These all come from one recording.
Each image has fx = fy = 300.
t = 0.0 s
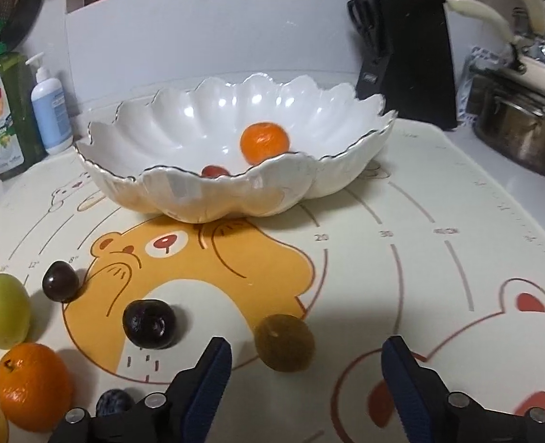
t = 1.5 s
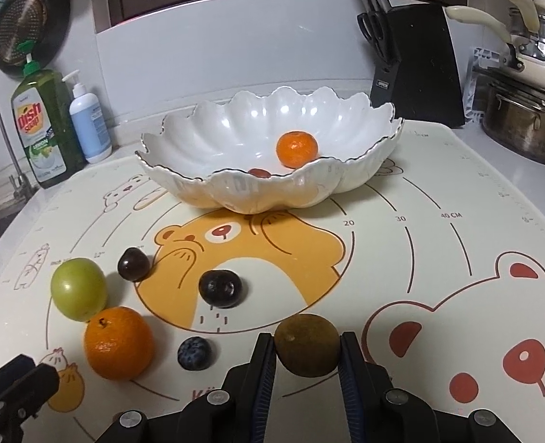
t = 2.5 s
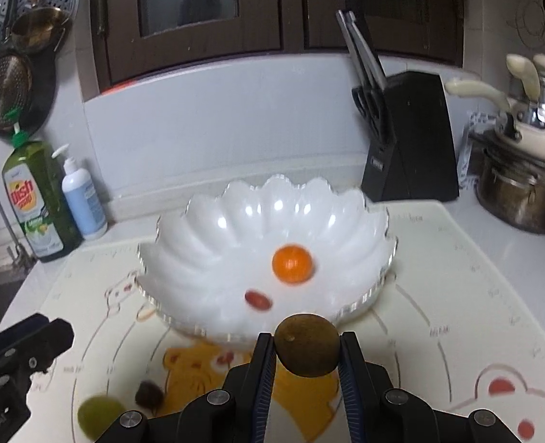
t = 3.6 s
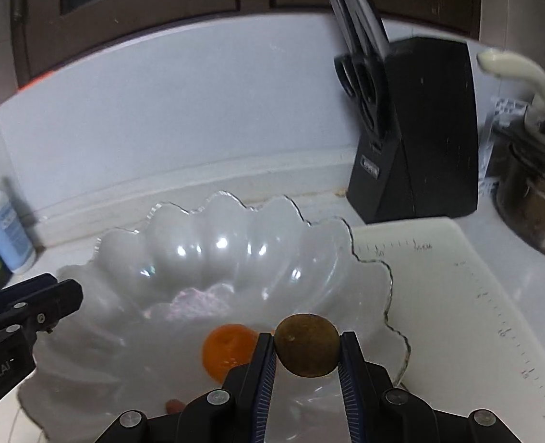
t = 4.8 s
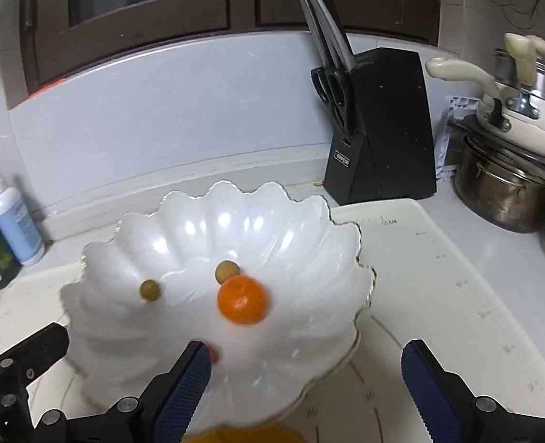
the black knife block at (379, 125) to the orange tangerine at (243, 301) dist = 10.5 in
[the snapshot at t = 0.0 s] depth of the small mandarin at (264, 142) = 10.0 in
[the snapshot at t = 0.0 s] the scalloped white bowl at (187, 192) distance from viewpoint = 6.1 in
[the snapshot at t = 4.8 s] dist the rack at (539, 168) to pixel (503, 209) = 3.8 in
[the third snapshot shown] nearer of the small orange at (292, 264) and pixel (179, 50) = the small orange at (292, 264)
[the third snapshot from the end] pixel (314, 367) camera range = 3.9 in
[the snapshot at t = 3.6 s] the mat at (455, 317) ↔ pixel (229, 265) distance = 8.6 in
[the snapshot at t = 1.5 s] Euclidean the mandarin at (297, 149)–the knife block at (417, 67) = 10.8 in
